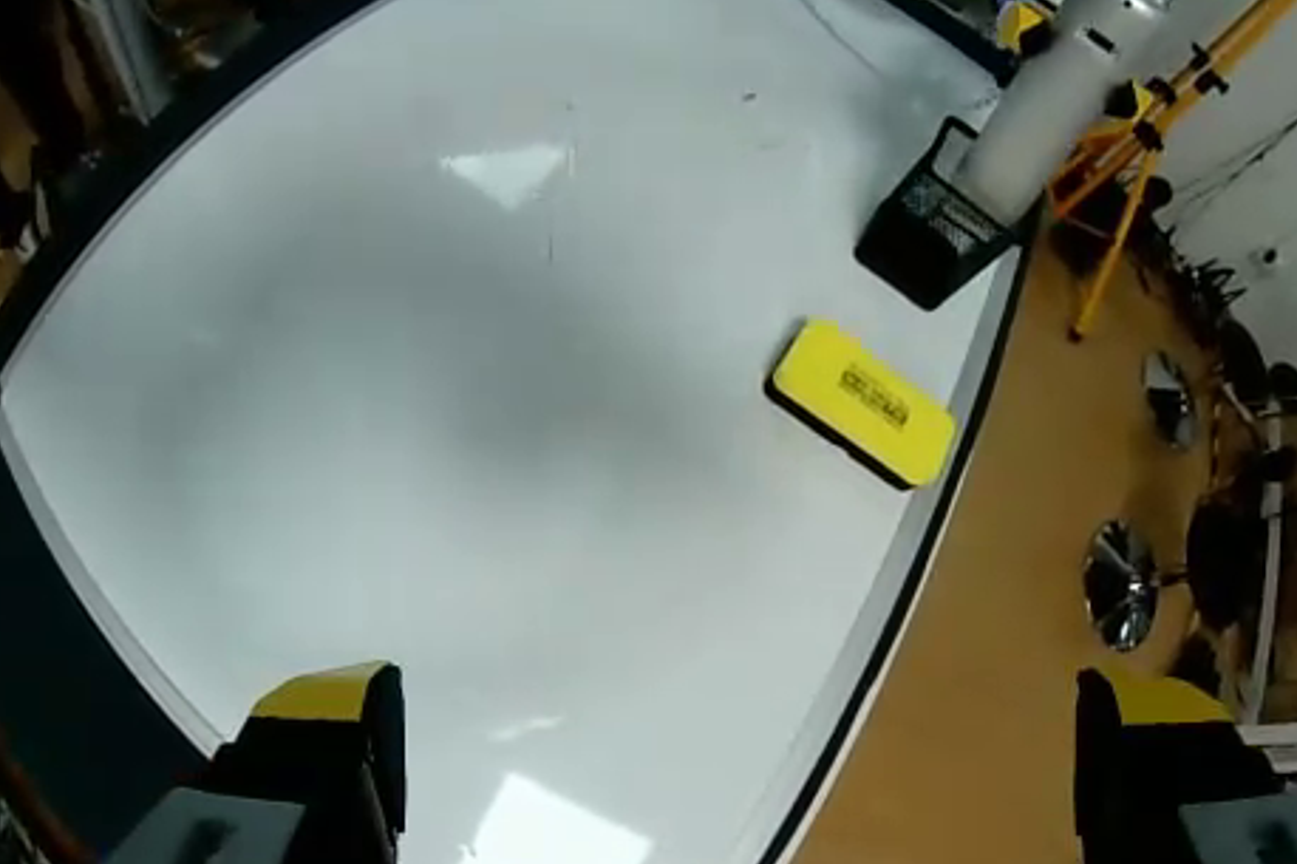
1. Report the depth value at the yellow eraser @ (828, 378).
The camera is 33 centimetres from the yellow eraser @ (828, 378).
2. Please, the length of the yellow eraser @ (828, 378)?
It's 11 centimetres long.
